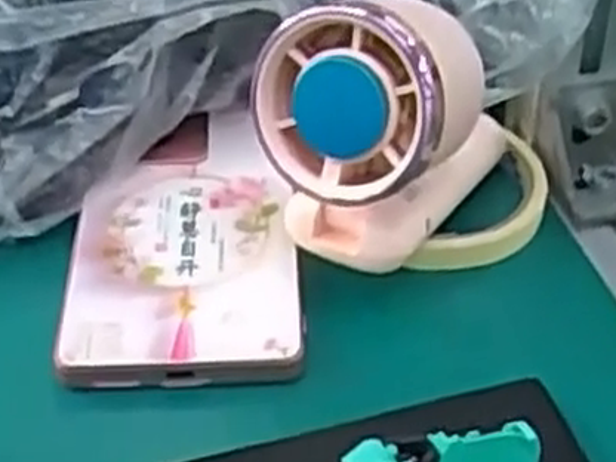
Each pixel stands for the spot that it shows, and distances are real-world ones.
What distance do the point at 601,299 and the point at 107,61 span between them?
190 millimetres

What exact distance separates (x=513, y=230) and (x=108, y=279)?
141mm

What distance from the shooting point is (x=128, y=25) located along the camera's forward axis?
0.391m

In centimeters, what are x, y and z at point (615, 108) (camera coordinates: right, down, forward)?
(11.6, -4.6, 42.8)

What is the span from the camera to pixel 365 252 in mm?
371

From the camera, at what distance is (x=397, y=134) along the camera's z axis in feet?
1.101

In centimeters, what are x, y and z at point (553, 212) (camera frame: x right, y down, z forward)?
(9.0, -0.7, 41.4)

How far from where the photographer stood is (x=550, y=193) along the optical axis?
0.416m

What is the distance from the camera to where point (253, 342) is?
1.154ft

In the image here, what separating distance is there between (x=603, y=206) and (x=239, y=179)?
0.136m

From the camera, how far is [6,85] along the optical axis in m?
0.394

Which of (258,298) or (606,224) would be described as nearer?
(258,298)

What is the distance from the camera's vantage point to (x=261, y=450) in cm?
32.2

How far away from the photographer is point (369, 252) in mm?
371

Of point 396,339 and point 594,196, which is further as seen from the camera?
point 594,196

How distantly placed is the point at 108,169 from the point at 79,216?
0.021m

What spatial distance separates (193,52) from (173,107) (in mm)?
21

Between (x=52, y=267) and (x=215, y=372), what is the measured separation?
0.260 ft

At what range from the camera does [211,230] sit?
39.6 cm

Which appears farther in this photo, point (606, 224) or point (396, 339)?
point (606, 224)

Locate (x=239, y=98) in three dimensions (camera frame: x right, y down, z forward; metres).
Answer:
(-0.026, -0.051, 0.441)
